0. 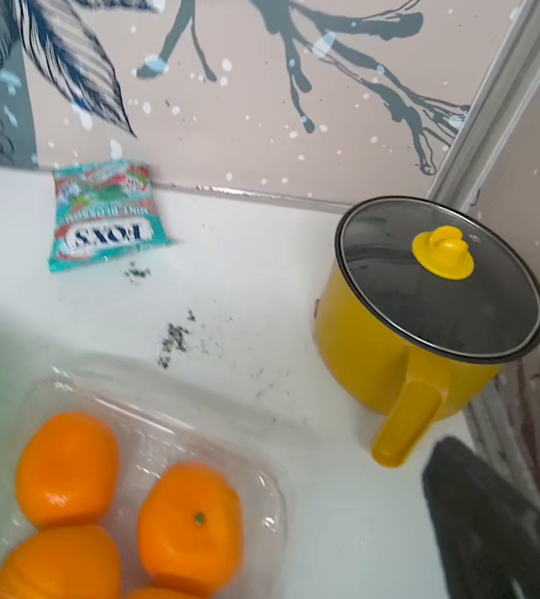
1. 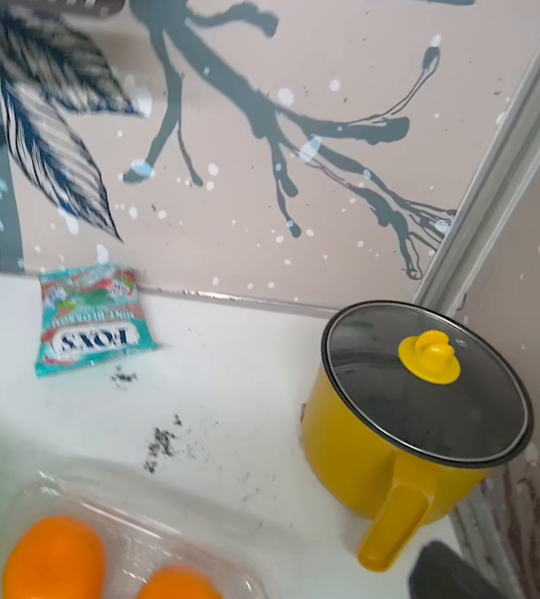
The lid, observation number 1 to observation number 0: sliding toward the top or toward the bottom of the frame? Toward the top.
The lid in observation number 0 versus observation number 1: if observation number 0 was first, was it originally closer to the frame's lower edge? No.
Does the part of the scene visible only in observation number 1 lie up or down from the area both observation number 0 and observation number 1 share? Up.
